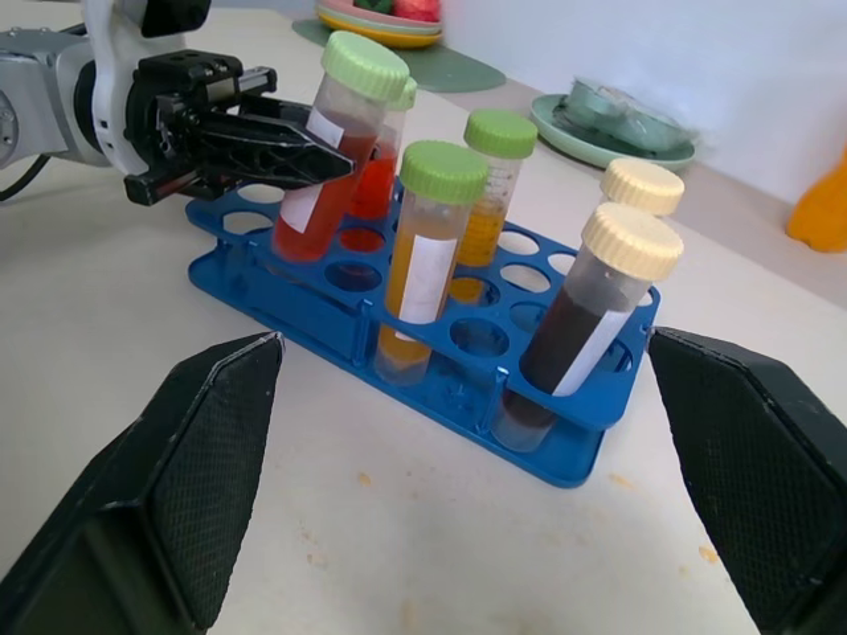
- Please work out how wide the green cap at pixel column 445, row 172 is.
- 3.3 cm
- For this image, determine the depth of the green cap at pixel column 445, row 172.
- 20.0 cm
